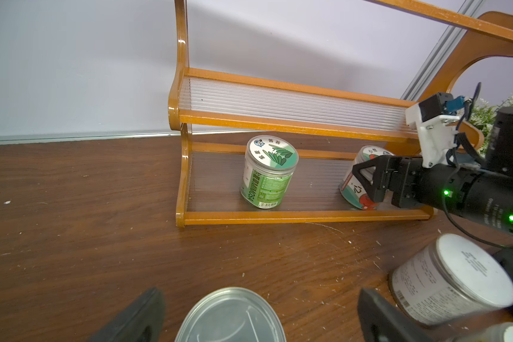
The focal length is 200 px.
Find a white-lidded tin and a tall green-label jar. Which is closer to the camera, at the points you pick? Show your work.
White-lidded tin: pixel (452, 282), depth ≈ 23.2 cm
Tall green-label jar: pixel (270, 155), depth ≈ 30.7 cm
Compare the depths: 23.2 < 30.7
Closer: white-lidded tin
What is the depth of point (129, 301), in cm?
24.0
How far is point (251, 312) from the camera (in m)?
0.15
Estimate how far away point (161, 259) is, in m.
0.28
